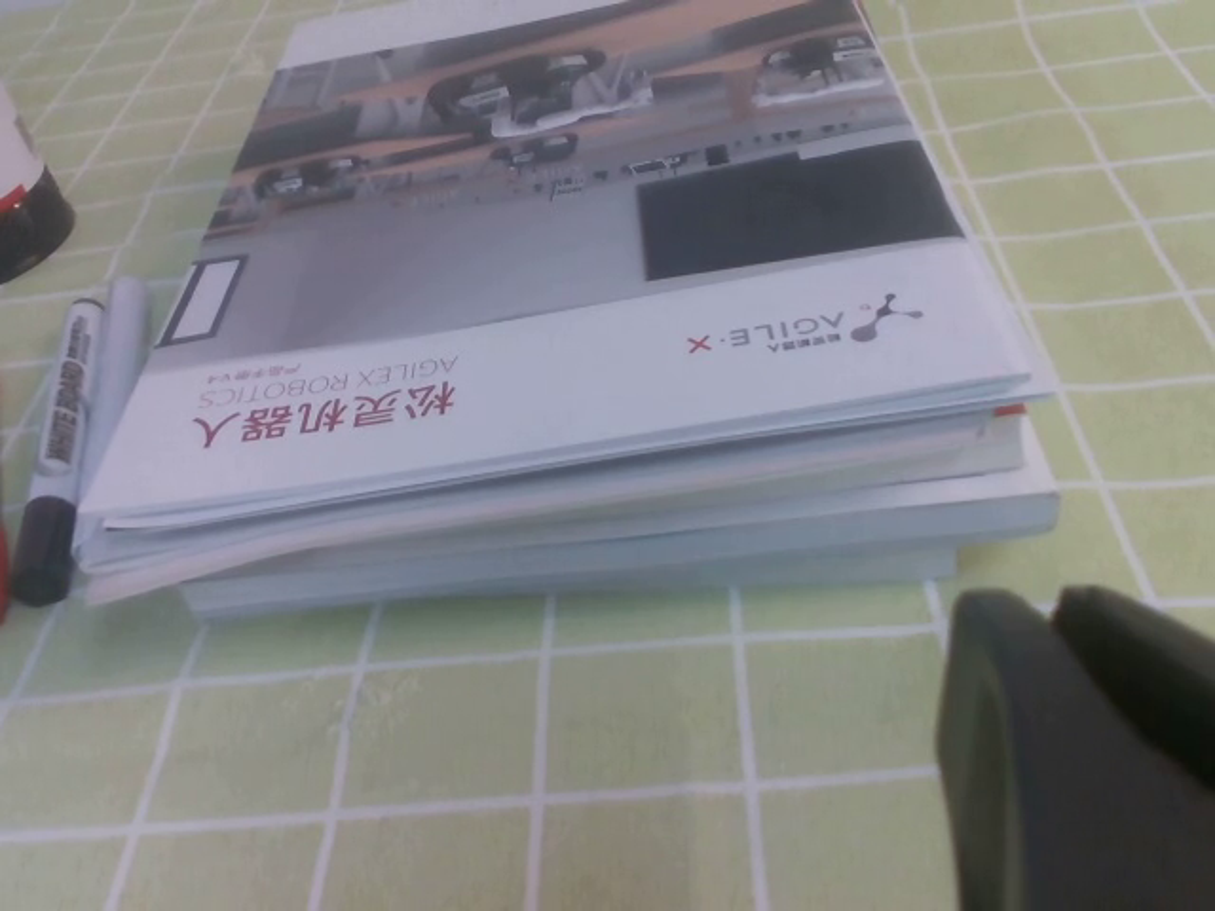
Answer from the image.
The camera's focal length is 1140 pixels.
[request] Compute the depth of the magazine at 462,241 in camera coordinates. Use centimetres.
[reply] Around 32.2 cm
